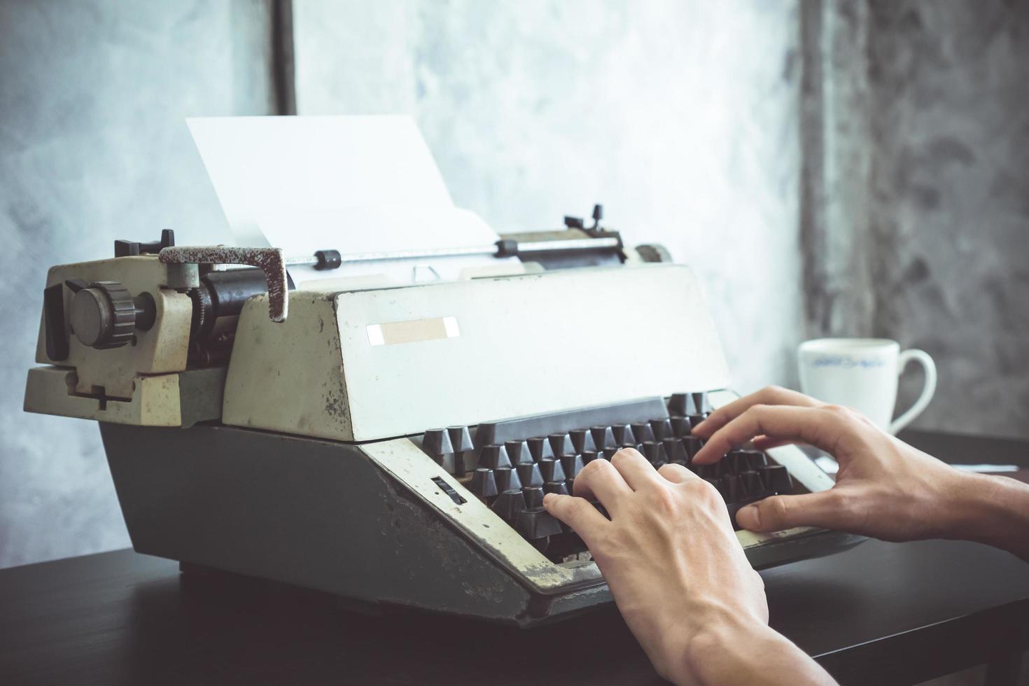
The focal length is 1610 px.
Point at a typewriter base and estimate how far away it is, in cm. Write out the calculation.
Pixel: (332, 526)
Opposite edges: (116, 480), (857, 542)
Span in pixels = sqrt((857 - 116)**2 + (542 - 480)**2) = 744 px
True span ~ 39.0 cm
Distance = focal length * true span / span in pixels = 1610 * 39.0 / 744 = 84.4 cm
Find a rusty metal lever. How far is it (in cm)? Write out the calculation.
Pixel: (241, 257)
Opposite edges: (162, 248), (288, 289)
Span in pixels = sqrt((288 - 162)**2 + (289 - 248)**2) = 133 px
True span ~ 6.9 cm
Distance = focal length * true span / span in pixels = 1610 * 6.9 / 133 = 83.5 cm
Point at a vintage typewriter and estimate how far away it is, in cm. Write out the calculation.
Pixel: (395, 411)
Opposite edges: (31, 393), (827, 479)
Span in pixels = sqrt((827 - 31)**2 + (479 - 393)**2) = 801 px
True span ~ 43.9 cm
Distance = focal length * true span / span in pixels = 1610 * 43.9 / 801 = 88.2 cm
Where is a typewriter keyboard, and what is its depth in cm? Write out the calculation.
Pixel: (576, 445)
Opposite edges: (425, 451), (783, 467)
Span in pixels = sqrt((783 - 425)**2 + (467 - 451)**2) = 358 px
True span ~ 19.6 cm
Distance = focal length * true span / span in pixels = 1610 * 19.6 / 358 = 88.1 cm
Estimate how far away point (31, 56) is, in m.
1.070
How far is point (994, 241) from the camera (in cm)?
161.4
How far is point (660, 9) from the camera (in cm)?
152.2
